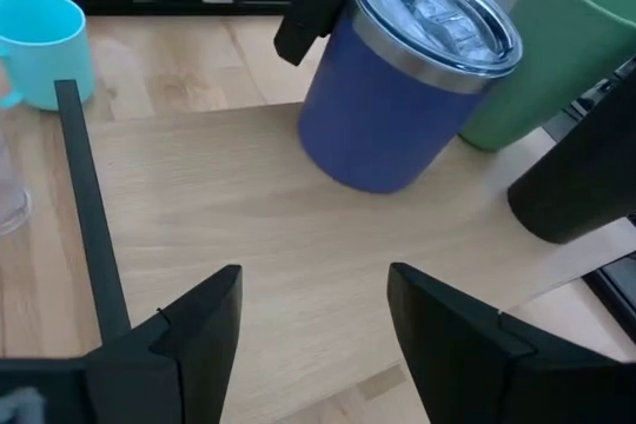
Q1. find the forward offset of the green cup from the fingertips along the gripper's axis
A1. Estimated 14.9 centimeters.

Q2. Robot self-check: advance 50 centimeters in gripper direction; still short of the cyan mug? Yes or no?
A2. No

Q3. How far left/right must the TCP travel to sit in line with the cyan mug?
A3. Maybe 25.7 centimeters to the left.

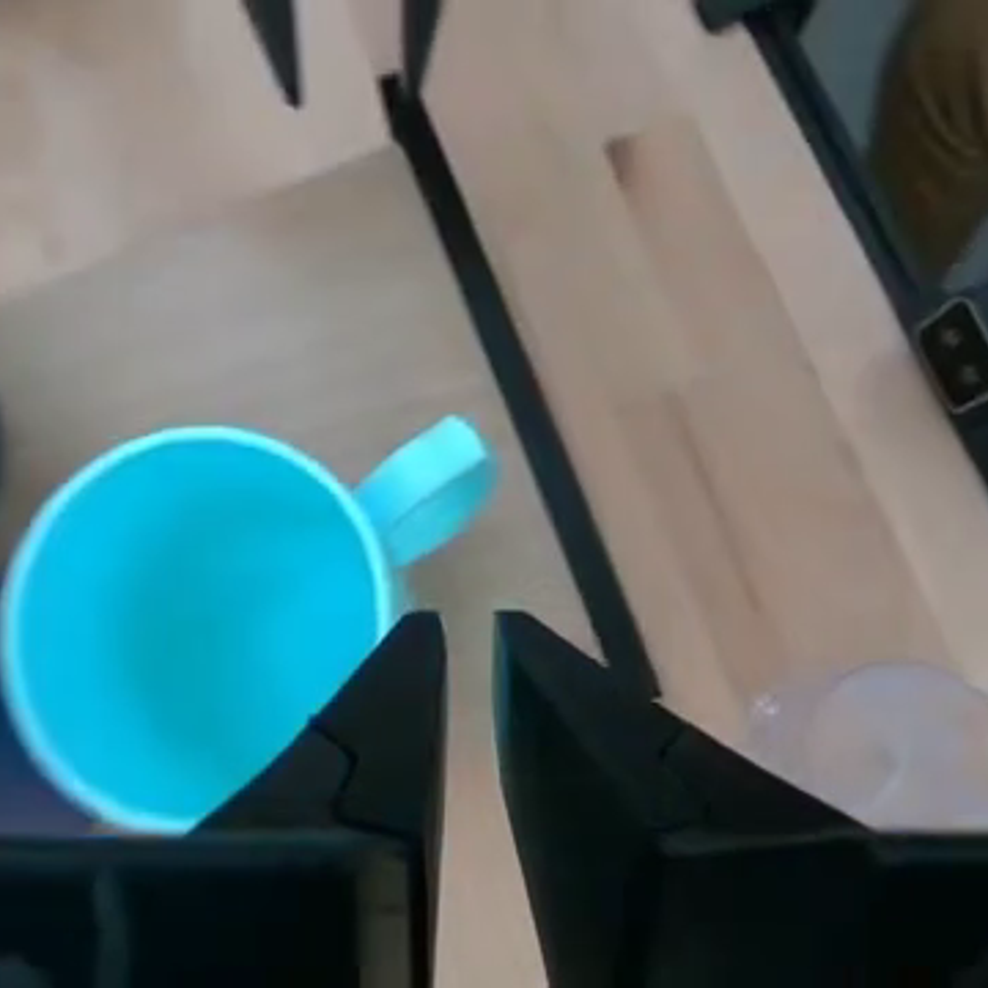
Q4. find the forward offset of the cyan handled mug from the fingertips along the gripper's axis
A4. Estimated 10.3 centimeters.

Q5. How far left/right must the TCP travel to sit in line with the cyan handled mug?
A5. Maybe 5.5 centimeters to the left.

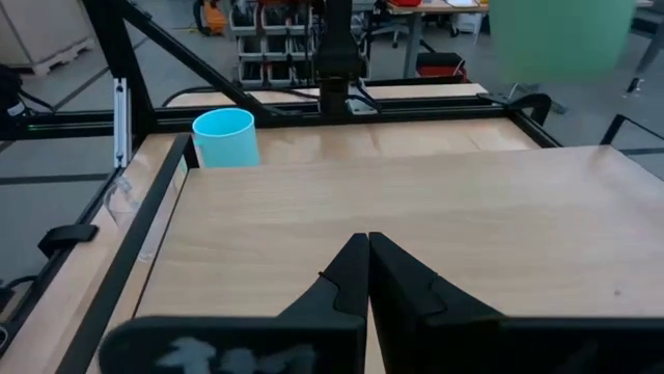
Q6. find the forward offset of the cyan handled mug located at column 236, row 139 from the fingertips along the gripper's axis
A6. Estimated 35.9 centimeters.

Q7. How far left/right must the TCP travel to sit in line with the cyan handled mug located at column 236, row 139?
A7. Maybe 14.5 centimeters to the left.

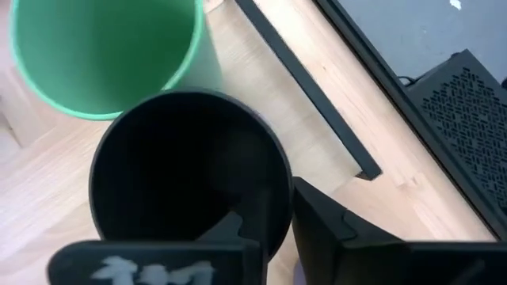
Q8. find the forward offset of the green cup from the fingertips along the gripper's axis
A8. Estimated 6.7 centimeters.

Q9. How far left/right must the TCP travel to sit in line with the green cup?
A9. Maybe 10.1 centimeters to the left.

